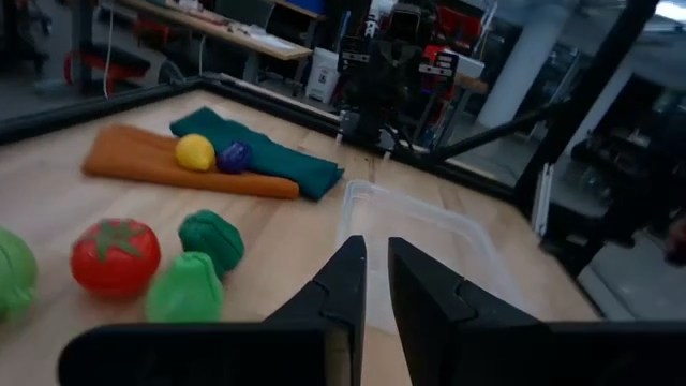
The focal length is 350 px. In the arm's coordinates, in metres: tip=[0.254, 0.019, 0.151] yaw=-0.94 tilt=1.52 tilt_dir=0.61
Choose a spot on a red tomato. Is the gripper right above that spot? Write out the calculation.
Red tomato: at (115, 251)
Spot straight below the gripper: below the picture
Error right in the picture ≈ -0.130 m
Error up in the picture ≈ 0.106 m
Picture right, in the arm's axes = (cos(yaw), sin(yaw)) = (cos(-0.94), sin(-0.94)) = (0.590, -0.808)
Picture up, in the arm's axes = (-sin(yaw), cos(yaw)) = (0.808, 0.590)
Move = error right · picture right + error up · picture up = -0.130 · (0.590, -0.808) + 0.106 · (0.808, 0.590) = (0.009, 0.168) m
Goal = tip + move = (0.254, 0.019) + (0.009, 0.168) = (0.263, 0.187) m
Distance to move = √(0.009² + 0.168²) = 0.168 m
Lined up (within 0.02 m)? 0.168 ≥ 0.02, so no
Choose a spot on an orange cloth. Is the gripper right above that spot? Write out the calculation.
Orange cloth: at (132, 153)
Spot straight below the gripper: below the picture
Error right in the picture ≈ -0.222 m
Error up in the picture ≈ 0.296 m
Picture right, in the arm's axes = (cos(yaw), sin(yaw)) = (cos(-0.94), sin(-0.94)) = (0.590, -0.808)
Picture up, in the arm's axes = (-sin(yaw), cos(yaw)) = (0.808, 0.590)
Move = error right · picture right + error up · picture up = -0.222 · (0.590, -0.808) + 0.296 · (0.808, 0.590) = (0.108, 0.354) m
Goal = tip + move = (0.254, 0.019) + (0.108, 0.354) = (0.362, 0.373) m
Distance to move = √(0.108² + 0.354²) = 0.370 m
Lined up (within 0.02 m)? 0.370 ≥ 0.02, so no
